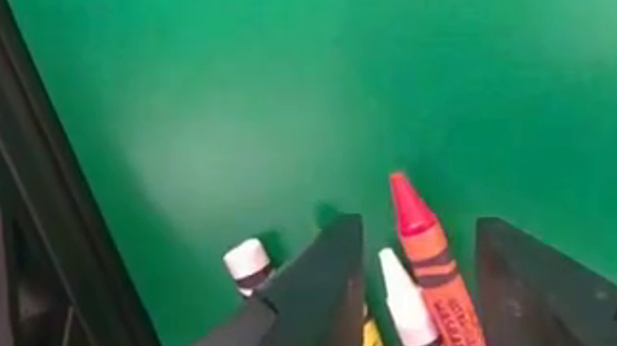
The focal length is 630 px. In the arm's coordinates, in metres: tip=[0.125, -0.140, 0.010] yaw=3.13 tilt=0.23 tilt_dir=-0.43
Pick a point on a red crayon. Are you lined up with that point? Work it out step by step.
Red crayon: at (425, 245)
Spot straight below the gripper: (433, 206)
Error right in the picture ≈ -0.002 m
Error up in the picture ≈ -0.007 m
Picture right, in the arm's axes = (cos(yaw), sin(yaw)) = (cos(3.13), sin(3.13)) = (-1.000, 0.012)
Picture up, in the arm's axes = (-sin(yaw), cos(yaw)) = (-0.012, -1.000)
Move = error right * picture right + error up * picture up = -0.002 * (-1.000, 0.012) + (-0.007) * (-0.012, -1.000) = (0.002, 0.007) m
Goal = tip + move = (0.125, -0.140) + (0.002, 0.007) = (0.127, -0.133) m
Length of the move = sqrt(0.002^2 + 0.007^2) = 0.007 m
Lined up (within 0.02 m)? 0.007 < 0.02, so yes
